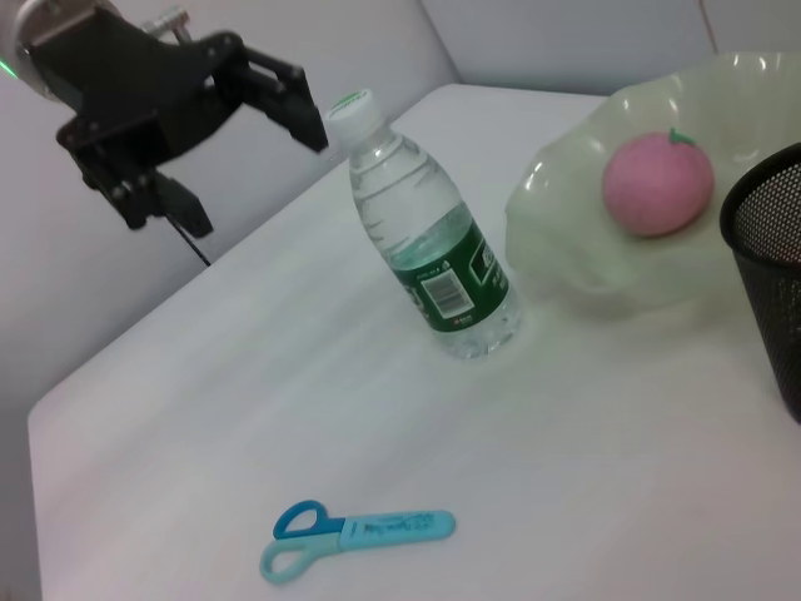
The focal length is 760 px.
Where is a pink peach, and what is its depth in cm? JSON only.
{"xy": [657, 187], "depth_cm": 44.9}
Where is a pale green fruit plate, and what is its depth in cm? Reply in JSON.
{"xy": [566, 246], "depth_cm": 49.1}
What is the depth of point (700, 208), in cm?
46.1
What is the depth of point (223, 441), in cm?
56.4
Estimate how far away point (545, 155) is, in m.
0.524
